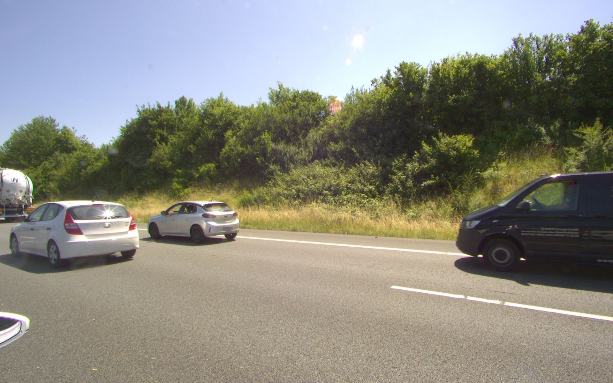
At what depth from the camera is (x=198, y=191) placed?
2892cm

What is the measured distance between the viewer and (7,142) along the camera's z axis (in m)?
64.7

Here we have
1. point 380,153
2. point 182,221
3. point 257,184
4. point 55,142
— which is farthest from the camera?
point 55,142

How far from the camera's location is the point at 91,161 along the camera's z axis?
4315 centimetres

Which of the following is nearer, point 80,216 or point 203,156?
point 80,216

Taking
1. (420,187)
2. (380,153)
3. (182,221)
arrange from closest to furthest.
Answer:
1. (182,221)
2. (420,187)
3. (380,153)

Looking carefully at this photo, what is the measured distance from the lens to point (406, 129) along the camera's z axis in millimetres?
21822

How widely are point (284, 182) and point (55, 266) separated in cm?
1812

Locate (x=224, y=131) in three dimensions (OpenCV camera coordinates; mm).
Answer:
(-8906, -6824, 33818)

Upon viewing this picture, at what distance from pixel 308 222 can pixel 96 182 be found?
114ft

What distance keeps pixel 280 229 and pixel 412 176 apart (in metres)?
8.05

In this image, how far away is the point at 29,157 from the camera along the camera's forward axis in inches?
2009

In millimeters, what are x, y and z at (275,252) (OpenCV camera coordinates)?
(-900, 1516, 8886)

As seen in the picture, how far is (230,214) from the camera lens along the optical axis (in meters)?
11.3

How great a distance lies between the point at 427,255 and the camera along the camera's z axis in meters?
8.20

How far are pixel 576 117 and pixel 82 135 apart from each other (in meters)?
72.0

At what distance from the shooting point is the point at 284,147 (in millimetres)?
26775

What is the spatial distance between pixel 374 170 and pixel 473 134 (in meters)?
7.83

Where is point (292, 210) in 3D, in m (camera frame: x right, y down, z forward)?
(-0.82, 0.73, 17.74)

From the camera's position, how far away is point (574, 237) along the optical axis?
224 inches

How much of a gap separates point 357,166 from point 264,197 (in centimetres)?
688

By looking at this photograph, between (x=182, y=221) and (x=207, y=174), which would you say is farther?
(x=207, y=174)

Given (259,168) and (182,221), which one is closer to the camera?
(182,221)
